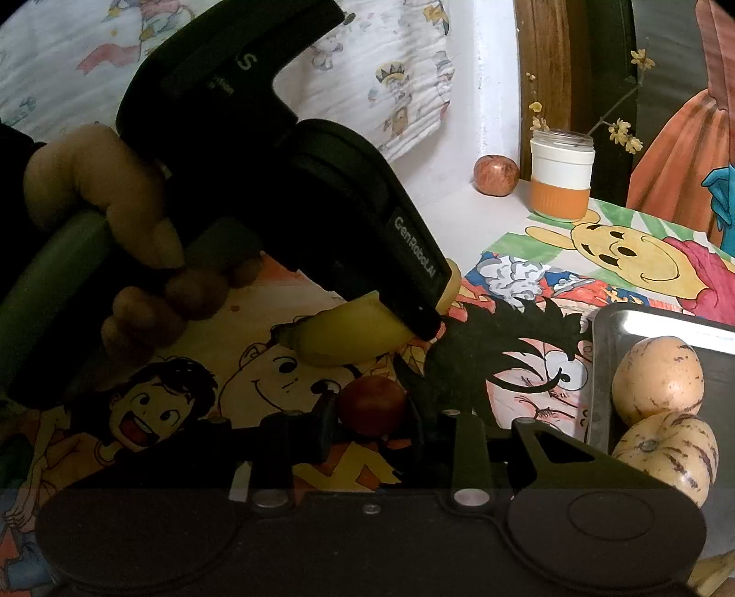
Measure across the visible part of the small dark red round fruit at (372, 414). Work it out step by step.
Actual size ≈ 2.6 cm
Opposite edges: (369, 375), (374, 439)
Size in the image = sqrt((374 - 369)^2 + (439 - 375)^2) = 64 px
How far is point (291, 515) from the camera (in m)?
0.05
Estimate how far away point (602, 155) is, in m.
0.51
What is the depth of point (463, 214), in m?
0.39
